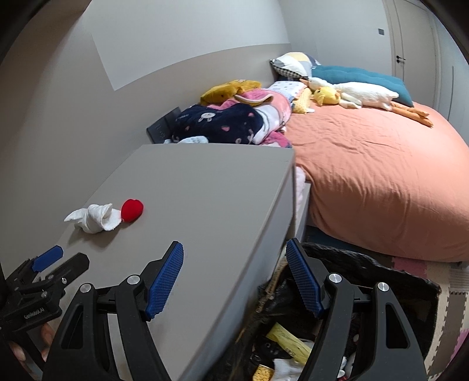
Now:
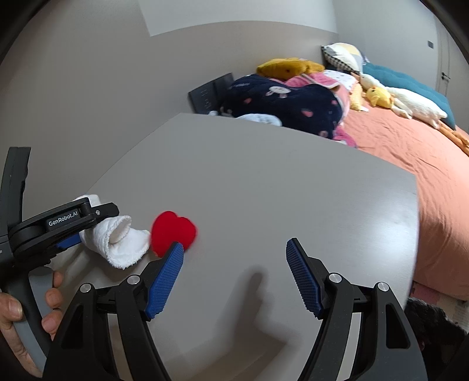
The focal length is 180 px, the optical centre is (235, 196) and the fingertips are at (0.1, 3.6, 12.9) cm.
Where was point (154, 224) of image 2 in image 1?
[123, 205]
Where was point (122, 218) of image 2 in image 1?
[108, 206]
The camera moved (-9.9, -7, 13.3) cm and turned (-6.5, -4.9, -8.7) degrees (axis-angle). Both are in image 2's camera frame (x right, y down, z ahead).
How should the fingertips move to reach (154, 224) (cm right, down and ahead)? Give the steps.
In image 1: (123, 205)
Lens distortion: large, but it mostly cancels out here
Corrected for the turn = (123, 205) rotated by (6.5, 4.9, 8.7) degrees = (144, 169)
Shift in y = 169 - 224 = -55 px
Pixels from centre = 169 - 196 = -27 px
Depth = (focal length · move down - pixels from centre · move ahead) / shift = (180 · (-7) - (-27) · 13.3) / (-55) = (-1260 - (-359.1)) / (-55) = -900.9 / (-55) = 16.4 cm
Right of the camera ≈ -8.0 cm
Down from the camera ≈ 2.7 cm
Offset = (right, down, depth) - fingertips = (-8.0, 2.7, 16.4) - (0.1, 3.6, 12.9) = (-8.1, -0.9, 3.5) cm
If I closed now, would that point be between the fingertips? no
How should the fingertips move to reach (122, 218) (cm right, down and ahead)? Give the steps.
In image 1: (108, 206)
Lens distortion: too large to triangulate
Estimated depth ≈ 14.6 cm
Right of the camera ≈ -10.8 cm
Down from the camera ≈ 2.1 cm
Offset = (right, down, depth) - fingertips = (-10.8, 2.1, 14.6) - (0.1, 3.6, 12.9) = (-10.9, -1.5, 1.7) cm
If I closed now, would that point be between the fingertips? no
